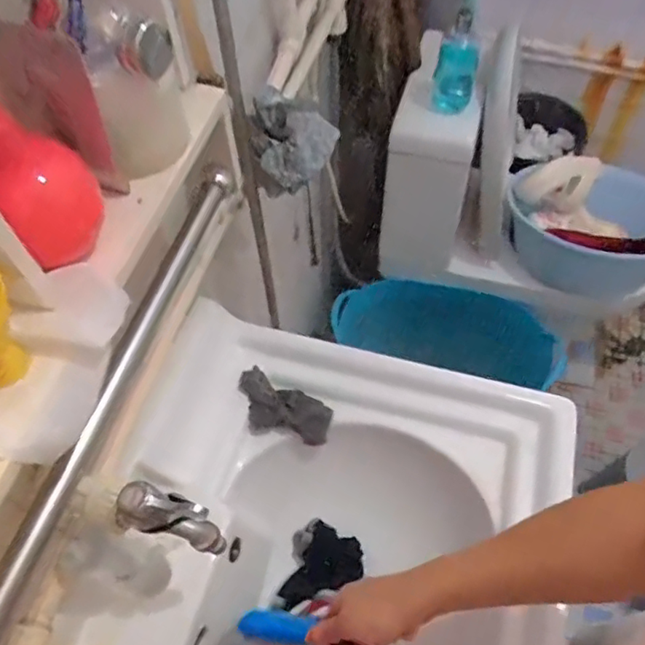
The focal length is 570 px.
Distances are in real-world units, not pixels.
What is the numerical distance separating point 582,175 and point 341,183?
0.530m

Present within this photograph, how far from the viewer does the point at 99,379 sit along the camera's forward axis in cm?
32.7

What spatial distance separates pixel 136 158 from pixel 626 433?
157.6 centimetres

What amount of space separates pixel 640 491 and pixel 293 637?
1.138 feet

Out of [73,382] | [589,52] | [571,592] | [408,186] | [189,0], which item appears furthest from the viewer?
[589,52]

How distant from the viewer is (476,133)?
1.115m

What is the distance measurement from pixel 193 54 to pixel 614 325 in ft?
4.787

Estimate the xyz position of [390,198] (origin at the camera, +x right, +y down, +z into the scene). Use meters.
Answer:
(0.145, -0.256, 1.207)

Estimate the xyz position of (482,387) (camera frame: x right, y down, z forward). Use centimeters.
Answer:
(19.0, 7.8, 66.0)

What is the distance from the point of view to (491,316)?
1416mm

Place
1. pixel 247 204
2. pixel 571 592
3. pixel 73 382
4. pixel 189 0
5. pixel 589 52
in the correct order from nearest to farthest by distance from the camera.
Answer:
1. pixel 73 382
2. pixel 571 592
3. pixel 189 0
4. pixel 247 204
5. pixel 589 52

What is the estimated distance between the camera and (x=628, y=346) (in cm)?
161.7

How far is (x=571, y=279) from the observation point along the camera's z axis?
1243 mm

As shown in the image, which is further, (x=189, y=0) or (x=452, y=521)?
(x=452, y=521)

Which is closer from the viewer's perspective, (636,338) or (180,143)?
(180,143)

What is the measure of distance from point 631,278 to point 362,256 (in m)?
0.591

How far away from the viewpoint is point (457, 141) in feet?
3.593

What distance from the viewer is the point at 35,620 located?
0.441 meters

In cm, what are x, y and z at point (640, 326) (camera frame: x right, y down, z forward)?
(97.0, 1.2, 167.2)

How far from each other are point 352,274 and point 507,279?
36.2cm

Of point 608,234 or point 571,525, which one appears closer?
point 571,525

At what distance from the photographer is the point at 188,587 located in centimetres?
56.6

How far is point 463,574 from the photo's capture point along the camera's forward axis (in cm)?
40.6
